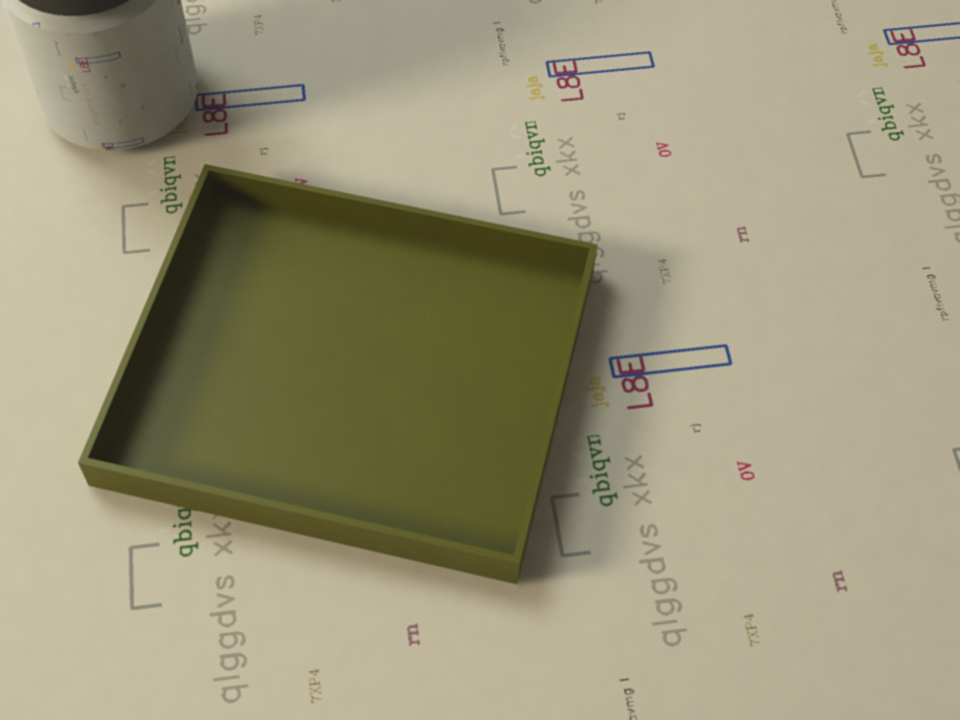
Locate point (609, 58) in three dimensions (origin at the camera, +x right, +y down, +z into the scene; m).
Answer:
(0.063, -0.146, 0.734)

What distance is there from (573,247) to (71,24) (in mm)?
230

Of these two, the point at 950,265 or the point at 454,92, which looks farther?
the point at 454,92

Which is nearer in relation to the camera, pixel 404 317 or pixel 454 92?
pixel 404 317

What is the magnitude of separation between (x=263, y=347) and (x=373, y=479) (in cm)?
7.9

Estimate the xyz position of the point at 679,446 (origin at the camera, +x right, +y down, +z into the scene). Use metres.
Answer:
(0.083, 0.036, 0.625)

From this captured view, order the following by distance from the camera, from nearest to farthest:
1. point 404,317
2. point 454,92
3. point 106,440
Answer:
1. point 106,440
2. point 404,317
3. point 454,92

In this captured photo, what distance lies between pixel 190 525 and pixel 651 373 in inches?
7.95

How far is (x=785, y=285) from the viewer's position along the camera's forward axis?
2.189ft

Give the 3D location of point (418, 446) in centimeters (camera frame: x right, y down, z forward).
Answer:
(-2.5, 3.5, 62.0)

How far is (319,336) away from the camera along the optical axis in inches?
25.44

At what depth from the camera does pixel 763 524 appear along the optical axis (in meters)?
0.607

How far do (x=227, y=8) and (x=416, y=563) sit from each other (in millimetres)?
312

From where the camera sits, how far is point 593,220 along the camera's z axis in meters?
0.684

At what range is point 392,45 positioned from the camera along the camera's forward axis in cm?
73.6

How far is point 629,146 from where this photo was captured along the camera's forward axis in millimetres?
706

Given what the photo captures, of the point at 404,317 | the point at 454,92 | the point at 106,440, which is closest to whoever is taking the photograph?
the point at 106,440

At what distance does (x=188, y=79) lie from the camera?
0.693 m

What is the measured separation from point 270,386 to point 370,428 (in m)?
0.047

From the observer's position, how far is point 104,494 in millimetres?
610

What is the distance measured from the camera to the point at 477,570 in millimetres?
590

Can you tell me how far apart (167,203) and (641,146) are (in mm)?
220

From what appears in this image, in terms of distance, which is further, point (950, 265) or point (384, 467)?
point (950, 265)
